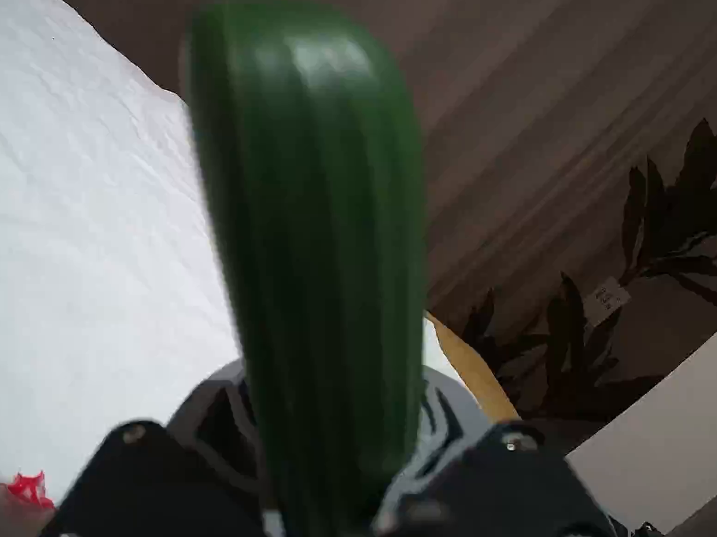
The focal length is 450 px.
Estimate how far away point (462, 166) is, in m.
1.177
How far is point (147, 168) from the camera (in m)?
0.281
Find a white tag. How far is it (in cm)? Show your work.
Pixel: (607, 296)
Opposite edges: (585, 315), (622, 286)
Size in the image = √((622 - 585)² + (315 - 286)²) = 47 px
Actual size ≈ 12.2 cm
Distance from the camera = focal length · actual size / size in the image = 450 · 12.2 / 47 = 116.8 cm
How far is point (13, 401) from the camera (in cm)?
11.3
